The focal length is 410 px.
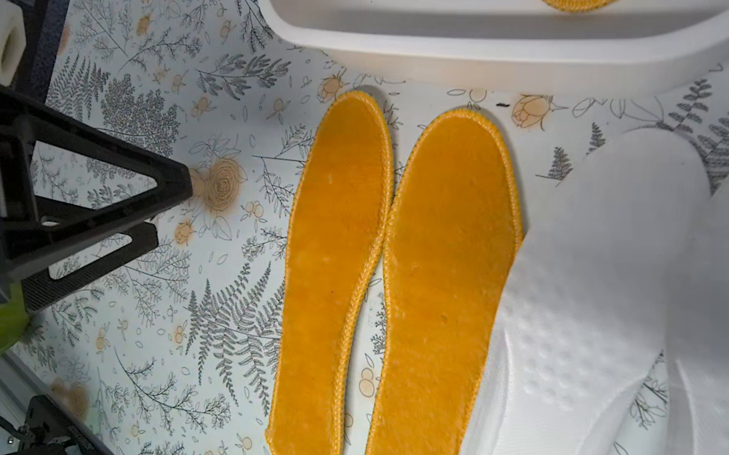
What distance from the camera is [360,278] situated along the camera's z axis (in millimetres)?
256

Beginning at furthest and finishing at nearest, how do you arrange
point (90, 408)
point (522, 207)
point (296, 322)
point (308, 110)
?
point (90, 408) → point (308, 110) → point (296, 322) → point (522, 207)

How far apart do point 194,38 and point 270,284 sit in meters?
0.23

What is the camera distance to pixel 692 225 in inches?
7.20

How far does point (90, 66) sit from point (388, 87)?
1.279 feet

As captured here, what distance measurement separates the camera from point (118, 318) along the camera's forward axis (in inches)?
15.05

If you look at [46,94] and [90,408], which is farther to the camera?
[46,94]

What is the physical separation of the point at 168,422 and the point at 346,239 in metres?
0.22

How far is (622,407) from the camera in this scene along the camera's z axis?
0.593 ft

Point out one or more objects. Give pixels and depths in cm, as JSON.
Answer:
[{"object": "white insole", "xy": [586, 333], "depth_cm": 19.1}]

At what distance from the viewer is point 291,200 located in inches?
11.92

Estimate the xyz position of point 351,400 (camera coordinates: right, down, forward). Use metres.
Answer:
(-0.008, 0.103, 0.253)

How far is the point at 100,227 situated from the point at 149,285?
0.725 feet

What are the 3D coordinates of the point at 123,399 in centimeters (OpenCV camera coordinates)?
(-21.9, 14.7, 36.2)

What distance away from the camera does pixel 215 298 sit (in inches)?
12.76

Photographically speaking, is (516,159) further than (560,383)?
Yes

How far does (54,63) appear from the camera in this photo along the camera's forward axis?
55.3 centimetres

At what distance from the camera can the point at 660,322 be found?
180mm
